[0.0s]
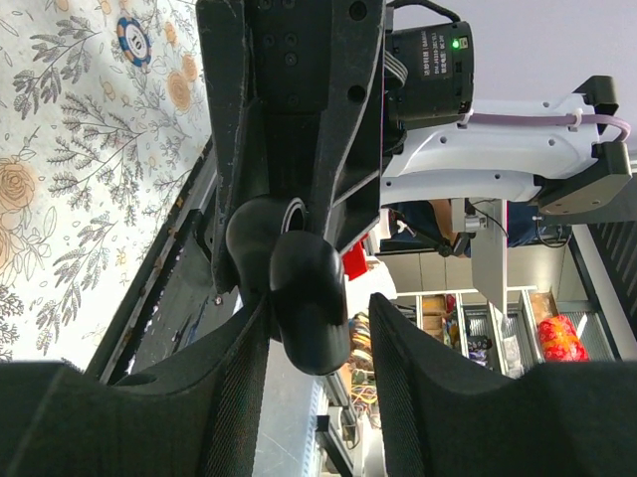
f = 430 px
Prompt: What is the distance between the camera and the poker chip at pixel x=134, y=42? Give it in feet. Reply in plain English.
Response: The z-distance from the camera to the poker chip at pixel x=134, y=42 is 1.2 feet.

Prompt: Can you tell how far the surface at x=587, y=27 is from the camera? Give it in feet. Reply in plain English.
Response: The surface at x=587, y=27 has a depth from the camera of 2.1 feet.

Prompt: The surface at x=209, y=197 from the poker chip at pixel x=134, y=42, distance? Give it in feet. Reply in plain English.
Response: Going straight from the surface at x=209, y=197 to the poker chip at pixel x=134, y=42 covers 0.5 feet.

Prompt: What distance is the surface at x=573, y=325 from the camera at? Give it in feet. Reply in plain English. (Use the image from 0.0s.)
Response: Measured from the camera, the surface at x=573, y=325 is 13.6 feet away.

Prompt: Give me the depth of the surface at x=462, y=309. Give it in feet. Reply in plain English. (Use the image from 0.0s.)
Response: The scene depth at the surface at x=462, y=309 is 14.7 feet.

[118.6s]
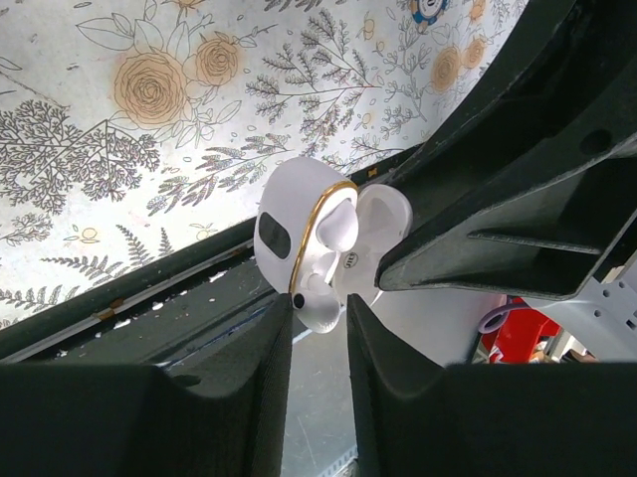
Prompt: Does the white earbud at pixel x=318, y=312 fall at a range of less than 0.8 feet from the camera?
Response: Yes

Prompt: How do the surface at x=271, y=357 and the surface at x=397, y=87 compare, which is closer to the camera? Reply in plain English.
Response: Looking at the surface at x=271, y=357 and the surface at x=397, y=87, the camera sits closer to the surface at x=271, y=357.

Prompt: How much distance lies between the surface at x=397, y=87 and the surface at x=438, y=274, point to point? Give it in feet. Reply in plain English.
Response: Taking depth into account, the surface at x=397, y=87 and the surface at x=438, y=274 are 0.8 feet apart.

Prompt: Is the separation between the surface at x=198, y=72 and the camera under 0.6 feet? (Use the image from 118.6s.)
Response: No

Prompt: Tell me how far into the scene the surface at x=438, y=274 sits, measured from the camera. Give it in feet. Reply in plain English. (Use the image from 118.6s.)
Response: The surface at x=438, y=274 has a depth from the camera of 0.5 feet.

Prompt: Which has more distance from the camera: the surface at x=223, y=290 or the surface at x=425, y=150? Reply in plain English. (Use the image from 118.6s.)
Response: Of the surface at x=425, y=150 and the surface at x=223, y=290, the more remote from the camera is the surface at x=223, y=290.

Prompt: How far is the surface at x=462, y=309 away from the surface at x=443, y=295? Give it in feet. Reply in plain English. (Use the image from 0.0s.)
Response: Taking depth into account, the surface at x=462, y=309 and the surface at x=443, y=295 are 0.9 feet apart.

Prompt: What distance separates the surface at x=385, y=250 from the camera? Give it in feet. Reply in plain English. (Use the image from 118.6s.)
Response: The distance between the lens and the surface at x=385, y=250 is 0.5 feet.

